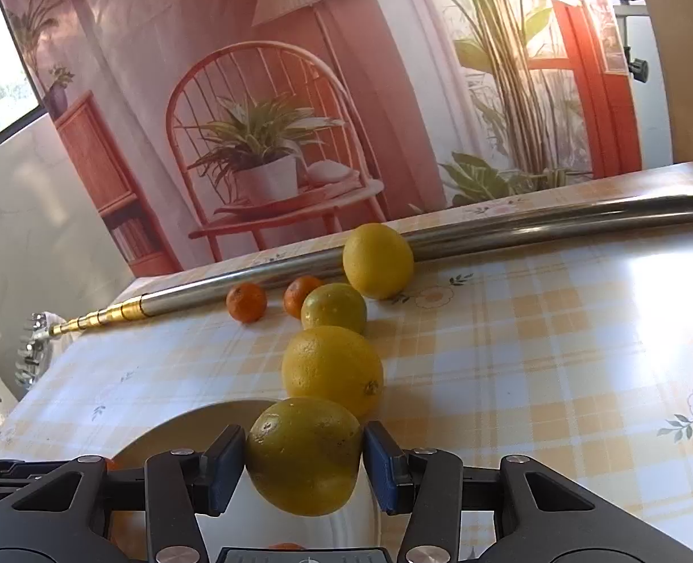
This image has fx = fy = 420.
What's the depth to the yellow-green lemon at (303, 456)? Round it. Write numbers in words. twelve centimetres
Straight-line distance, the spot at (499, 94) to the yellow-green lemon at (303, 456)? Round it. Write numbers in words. sixty-eight centimetres
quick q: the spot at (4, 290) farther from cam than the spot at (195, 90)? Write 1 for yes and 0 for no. 1
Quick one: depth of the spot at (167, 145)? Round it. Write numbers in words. eighty-three centimetres
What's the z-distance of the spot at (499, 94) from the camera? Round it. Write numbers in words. sixty-three centimetres
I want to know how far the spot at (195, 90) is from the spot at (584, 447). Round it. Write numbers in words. eighty-four centimetres
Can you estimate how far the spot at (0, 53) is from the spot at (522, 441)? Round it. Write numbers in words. one hundred seventy-seven centimetres
